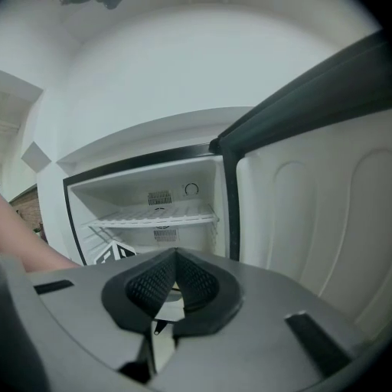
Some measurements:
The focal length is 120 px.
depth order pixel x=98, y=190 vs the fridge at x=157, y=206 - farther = the fridge at x=157, y=206
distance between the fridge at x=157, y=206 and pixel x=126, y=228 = 17.5 centimetres
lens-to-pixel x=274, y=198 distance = 9.2 centimetres
